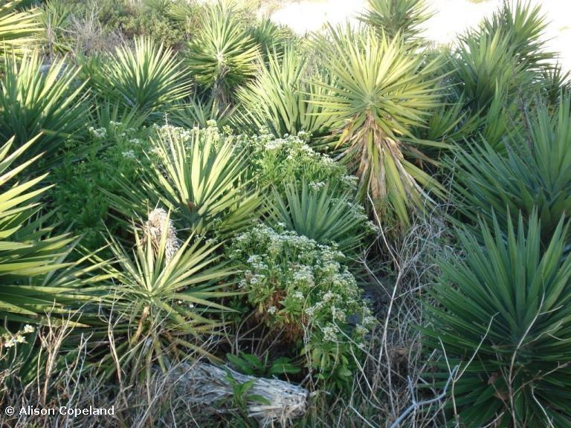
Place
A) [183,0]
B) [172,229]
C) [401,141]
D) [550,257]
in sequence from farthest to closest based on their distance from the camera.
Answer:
[183,0] → [401,141] → [172,229] → [550,257]

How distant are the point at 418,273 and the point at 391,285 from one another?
32 centimetres

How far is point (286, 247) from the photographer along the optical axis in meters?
4.15

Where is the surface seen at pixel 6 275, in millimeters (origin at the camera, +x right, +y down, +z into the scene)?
(-1372, 301, 2979)

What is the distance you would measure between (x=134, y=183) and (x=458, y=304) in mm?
2528

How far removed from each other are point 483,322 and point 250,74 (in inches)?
279

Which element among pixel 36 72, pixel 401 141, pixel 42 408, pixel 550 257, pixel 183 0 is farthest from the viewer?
pixel 183 0

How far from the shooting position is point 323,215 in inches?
183

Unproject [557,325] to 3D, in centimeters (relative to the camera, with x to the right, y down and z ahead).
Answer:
(127, 52, 284)

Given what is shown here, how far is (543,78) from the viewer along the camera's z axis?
907cm

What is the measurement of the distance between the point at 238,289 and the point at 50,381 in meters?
1.53

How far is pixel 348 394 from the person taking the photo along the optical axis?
3.59m

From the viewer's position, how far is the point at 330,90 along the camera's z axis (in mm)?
6152

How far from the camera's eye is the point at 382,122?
5.90 meters

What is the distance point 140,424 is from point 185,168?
83.9 inches

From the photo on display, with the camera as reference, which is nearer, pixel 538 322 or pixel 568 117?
pixel 538 322

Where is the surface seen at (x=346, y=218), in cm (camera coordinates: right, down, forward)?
(48, 4, 482)

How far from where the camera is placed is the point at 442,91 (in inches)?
289

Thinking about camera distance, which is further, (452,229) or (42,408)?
(452,229)

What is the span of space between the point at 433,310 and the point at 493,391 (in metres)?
0.50

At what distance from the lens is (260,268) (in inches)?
152

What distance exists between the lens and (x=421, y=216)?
5801 mm

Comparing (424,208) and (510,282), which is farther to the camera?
(424,208)
